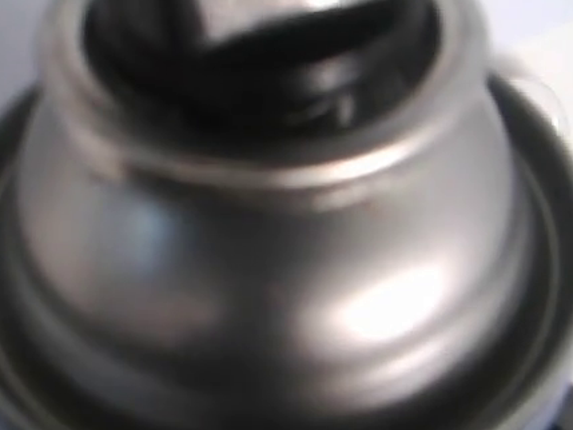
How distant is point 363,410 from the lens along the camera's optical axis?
7.3 centimetres

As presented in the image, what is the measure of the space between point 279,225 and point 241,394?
1.9 cm

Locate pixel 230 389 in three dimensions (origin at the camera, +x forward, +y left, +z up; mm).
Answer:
(72, 6, -19)

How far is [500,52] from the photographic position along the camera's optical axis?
0.216 meters

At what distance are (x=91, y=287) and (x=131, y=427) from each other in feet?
0.053

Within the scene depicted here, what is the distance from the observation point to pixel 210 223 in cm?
7.1

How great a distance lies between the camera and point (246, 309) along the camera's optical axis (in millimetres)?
71

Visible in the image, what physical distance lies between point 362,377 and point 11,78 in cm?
9.8

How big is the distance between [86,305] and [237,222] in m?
0.020

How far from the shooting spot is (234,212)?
0.071 meters

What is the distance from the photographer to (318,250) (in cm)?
7.2

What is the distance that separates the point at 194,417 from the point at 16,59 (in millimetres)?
91

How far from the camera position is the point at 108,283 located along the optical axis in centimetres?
7.4

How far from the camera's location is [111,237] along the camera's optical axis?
0.242 ft

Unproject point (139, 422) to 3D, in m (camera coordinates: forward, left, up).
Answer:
(0.073, 0.016, -0.023)

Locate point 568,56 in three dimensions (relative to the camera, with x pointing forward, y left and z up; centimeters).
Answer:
(23.8, -9.9, 5.6)

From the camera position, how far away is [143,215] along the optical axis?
73 mm
